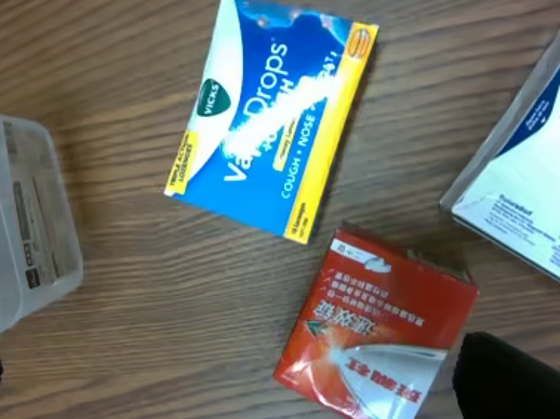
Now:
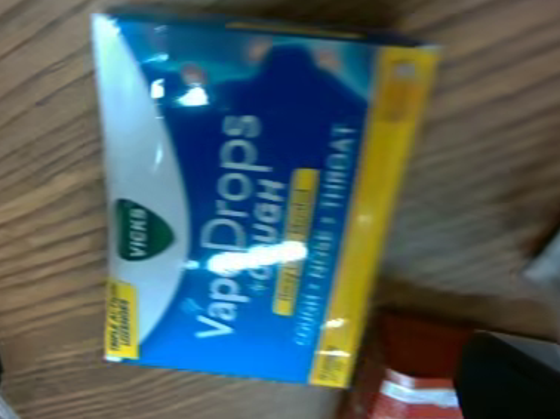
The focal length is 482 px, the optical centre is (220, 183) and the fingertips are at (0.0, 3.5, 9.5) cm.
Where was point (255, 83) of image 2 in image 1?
[290, 29]
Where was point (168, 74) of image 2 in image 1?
[250, 19]
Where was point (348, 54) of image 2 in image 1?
[337, 23]
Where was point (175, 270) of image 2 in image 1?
[225, 126]
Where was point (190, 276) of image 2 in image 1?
[232, 132]
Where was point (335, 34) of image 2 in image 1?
[333, 15]
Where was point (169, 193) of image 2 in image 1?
[234, 77]
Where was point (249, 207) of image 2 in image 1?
[273, 93]
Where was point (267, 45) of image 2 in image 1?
[299, 12]
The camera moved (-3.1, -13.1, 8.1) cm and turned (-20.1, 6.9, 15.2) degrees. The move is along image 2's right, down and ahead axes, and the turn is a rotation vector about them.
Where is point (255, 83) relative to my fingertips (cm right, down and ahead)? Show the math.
Same point in image 1: (290, 29)
Lens distortion: small
Corrected for the turn = (290, 29) rotated by (20.1, -6.9, -15.2) degrees = (163, -196)
Disparity in y = -196 - 83 = -279 px
Pixels from centre = -196 - 183 = -379 px
Depth = (focal length · move down - pixels from centre · move ahead) / disparity = (482 · (-13.1) - (-379) · 8.1) / (-279) = (-6314.2 - (-3069.9)) / (-279) = -3244.3 / (-279) = 11.6 cm
Right of the camera = (x - centre x) · depth / focal length = (255 - 220) · 11.6 / 482 = 0.8 cm
Down from the camera = (y - centre y) · depth / focal length = (83 - 183) · 11.6 / 482 = -2.4 cm
From the fingertips = (right, down, depth) - fingertips = (0.8, -2.4, 11.6) - (0.0, 3.5, 9.5) = (0.8, -5.9, 2.1) cm
Between the fingers? no
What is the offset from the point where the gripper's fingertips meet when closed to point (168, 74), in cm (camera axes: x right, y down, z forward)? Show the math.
Same point in image 1: (250, 19)
Lens distortion: small
Corrected for the turn = (250, 19) rotated by (20.1, -6.9, -15.2) degrees = (112, -200)
Disparity in y = -200 - 74 = -274 px
Pixels from centre = -200 - 183 = -383 px
Depth = (focal length · move down - pixels from centre · move ahead) / disparity = (482 · (-13.1) - (-383) · 8.1) / (-274) = (-6314.2 - (-3102.3)) / (-274) = -3211.9 / (-274) = 11.7 cm
Right of the camera = (x - centre x) · depth / focal length = (168 - 220) · 11.7 / 482 = -1.3 cm
Down from the camera = (y - centre y) · depth / focal length = (74 - 183) · 11.7 / 482 = -2.6 cm
From the fingertips = (right, down, depth) - fingertips = (-1.3, -2.6, 11.7) - (0.0, 3.5, 9.5) = (-1.3, -6.1, 2.2) cm
Between the fingers? no
